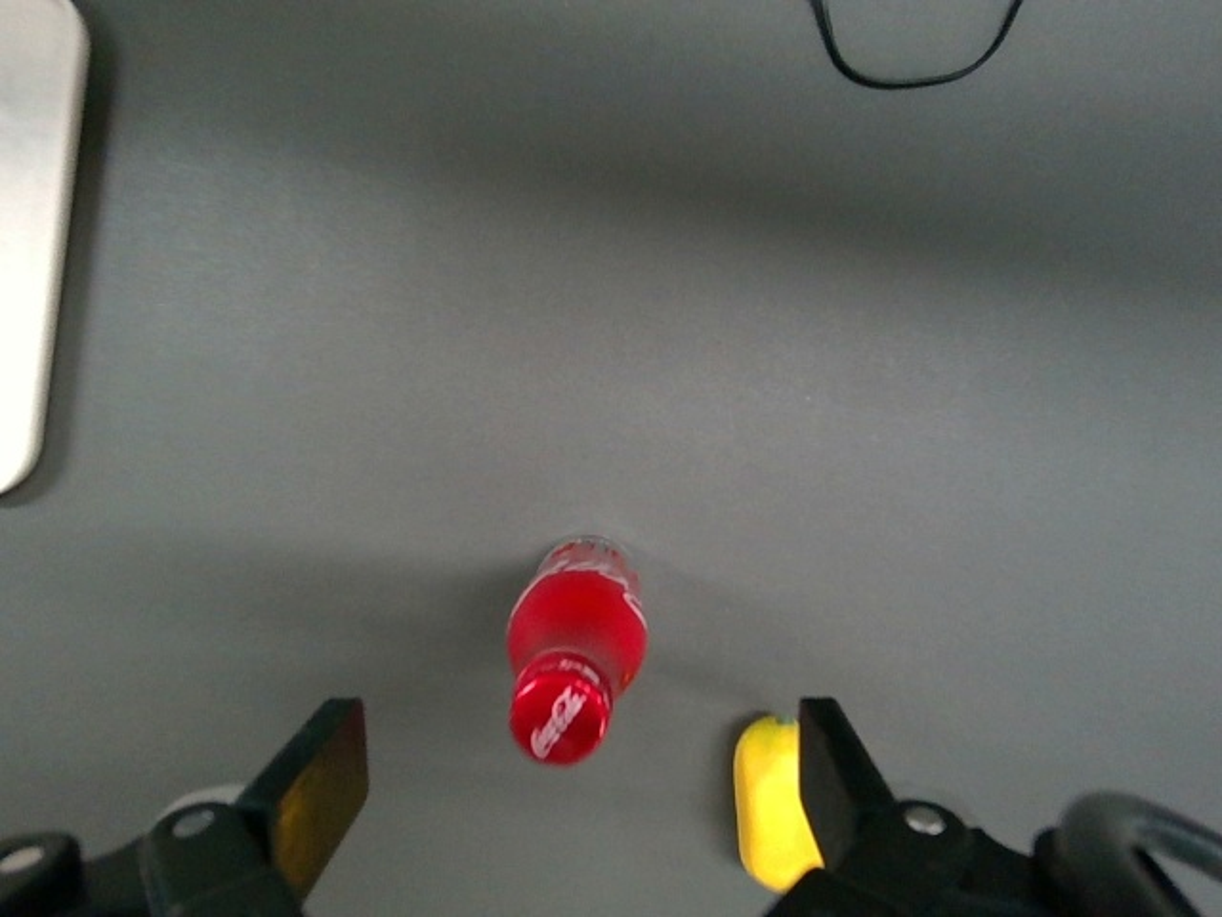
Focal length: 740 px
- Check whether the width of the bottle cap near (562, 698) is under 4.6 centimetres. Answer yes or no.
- yes
